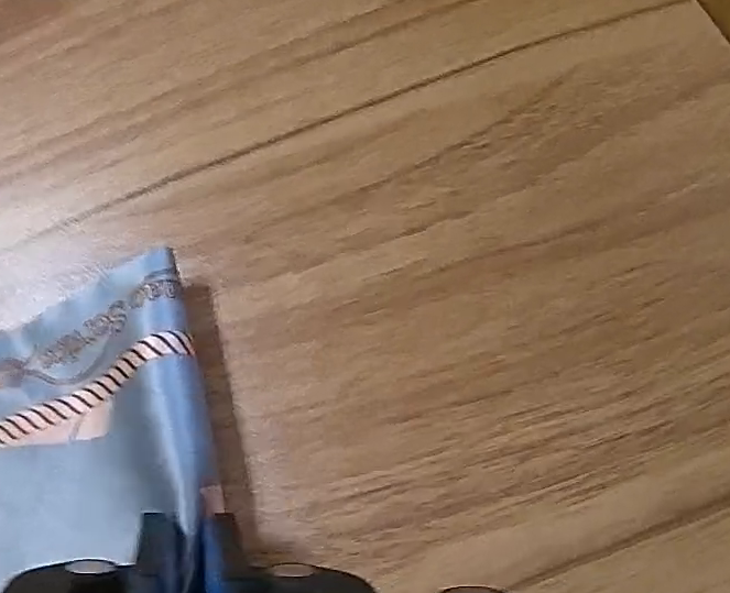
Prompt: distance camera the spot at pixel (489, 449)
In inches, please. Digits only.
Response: 7.1

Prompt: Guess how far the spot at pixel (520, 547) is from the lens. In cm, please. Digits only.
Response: 16.9

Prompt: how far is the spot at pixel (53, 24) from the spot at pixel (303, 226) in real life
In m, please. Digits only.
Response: 0.125

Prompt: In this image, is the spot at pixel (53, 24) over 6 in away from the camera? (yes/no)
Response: yes

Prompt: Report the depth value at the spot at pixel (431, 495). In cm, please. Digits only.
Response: 17.6

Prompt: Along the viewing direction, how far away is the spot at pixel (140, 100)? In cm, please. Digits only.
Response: 23.5

